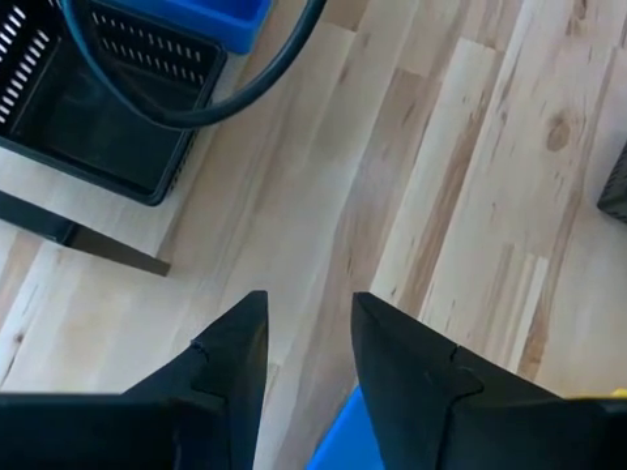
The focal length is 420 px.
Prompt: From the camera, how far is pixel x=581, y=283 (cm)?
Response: 37.0 centimeters.

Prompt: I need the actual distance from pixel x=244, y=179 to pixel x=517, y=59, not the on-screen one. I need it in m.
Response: 0.272 meters.

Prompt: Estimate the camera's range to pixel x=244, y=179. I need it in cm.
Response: 35.9 centimeters.

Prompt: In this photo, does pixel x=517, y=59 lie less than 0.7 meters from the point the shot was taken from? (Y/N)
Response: Y.

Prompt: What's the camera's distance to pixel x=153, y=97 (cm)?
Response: 33.8 centimeters.

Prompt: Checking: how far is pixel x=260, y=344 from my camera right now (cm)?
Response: 8.4 centimeters.

